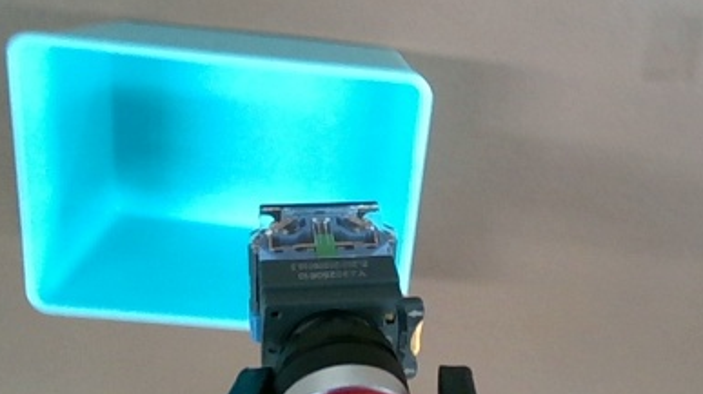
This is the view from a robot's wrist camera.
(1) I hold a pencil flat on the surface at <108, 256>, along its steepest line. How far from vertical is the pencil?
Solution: 4 deg
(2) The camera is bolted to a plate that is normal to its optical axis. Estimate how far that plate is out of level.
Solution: 25 deg
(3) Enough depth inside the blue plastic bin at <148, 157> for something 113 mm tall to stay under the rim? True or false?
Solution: false
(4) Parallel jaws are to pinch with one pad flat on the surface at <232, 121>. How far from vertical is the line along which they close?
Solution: 1 deg
